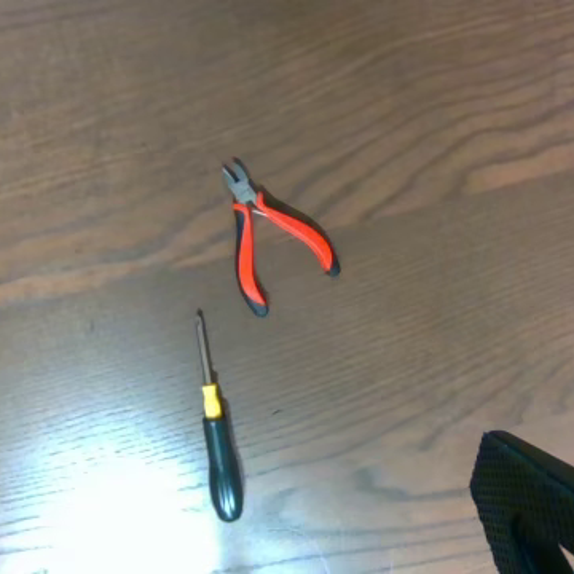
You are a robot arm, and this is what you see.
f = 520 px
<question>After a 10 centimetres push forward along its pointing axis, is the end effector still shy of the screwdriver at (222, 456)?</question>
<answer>yes</answer>
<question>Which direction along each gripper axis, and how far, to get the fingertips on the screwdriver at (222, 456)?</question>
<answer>left: 0.2 centimetres, then down: 19.4 centimetres, then forward: 21.4 centimetres</answer>
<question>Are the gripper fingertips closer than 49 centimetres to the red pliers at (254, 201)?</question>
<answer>yes</answer>
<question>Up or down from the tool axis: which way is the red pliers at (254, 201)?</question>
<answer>down</answer>
